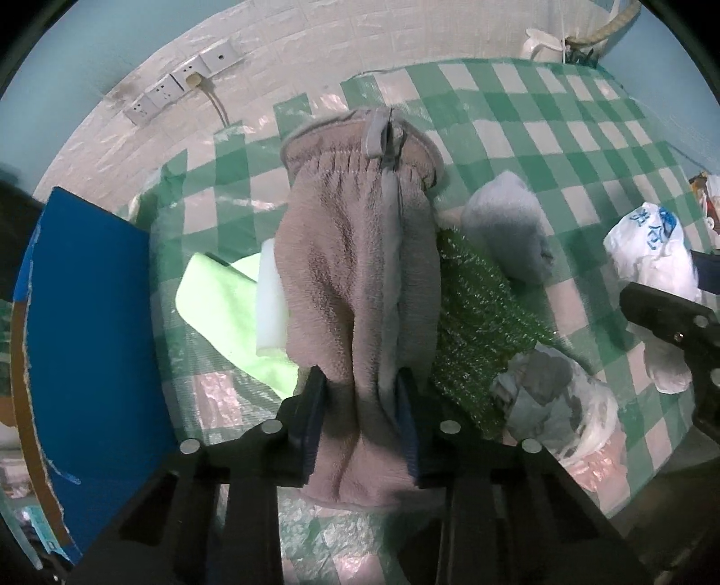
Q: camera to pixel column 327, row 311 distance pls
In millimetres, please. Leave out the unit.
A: 114
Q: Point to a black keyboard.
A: Not in this picture
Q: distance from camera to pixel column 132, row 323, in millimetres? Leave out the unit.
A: 158
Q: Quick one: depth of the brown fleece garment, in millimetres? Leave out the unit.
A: 117
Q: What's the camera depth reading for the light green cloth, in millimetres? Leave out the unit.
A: 157
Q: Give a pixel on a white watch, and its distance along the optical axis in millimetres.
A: Not in frame
